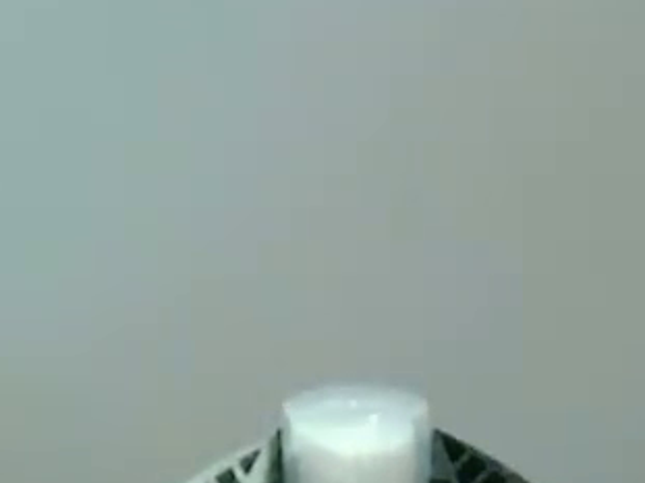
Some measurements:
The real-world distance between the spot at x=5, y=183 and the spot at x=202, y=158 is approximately 11 centimetres.
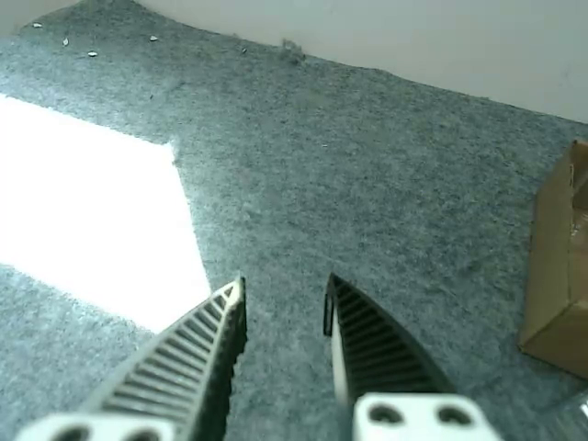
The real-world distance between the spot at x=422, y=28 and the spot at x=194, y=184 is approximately 25 centimetres.
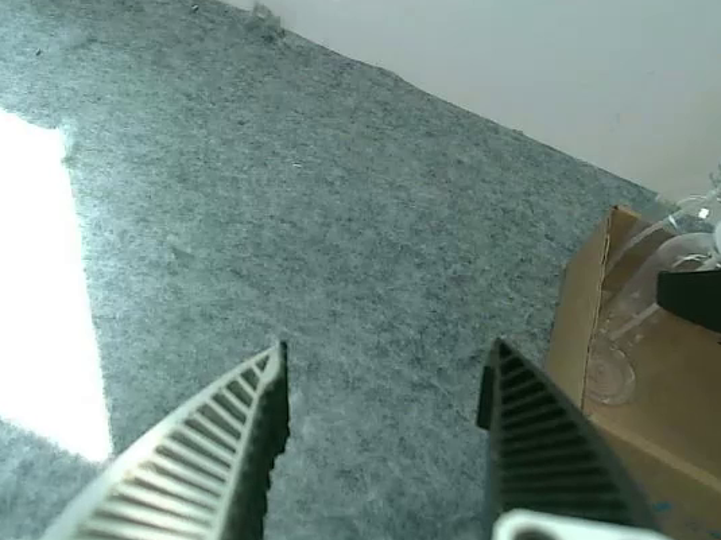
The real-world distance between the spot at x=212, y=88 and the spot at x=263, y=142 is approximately 6 centimetres.
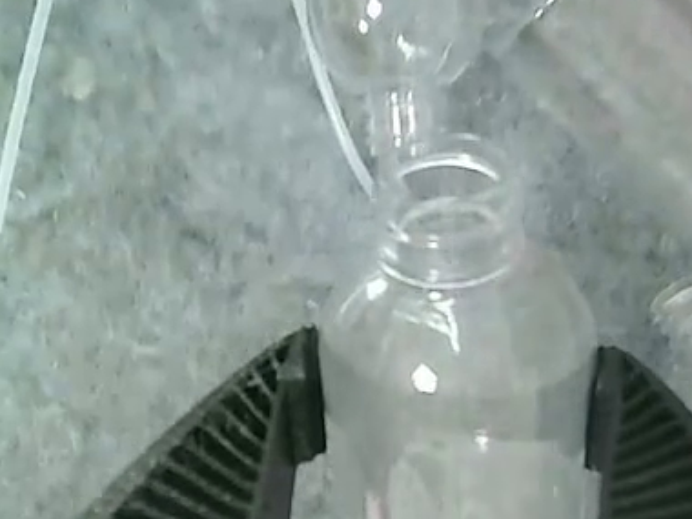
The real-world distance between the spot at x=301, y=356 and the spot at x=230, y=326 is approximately 9 centimetres.
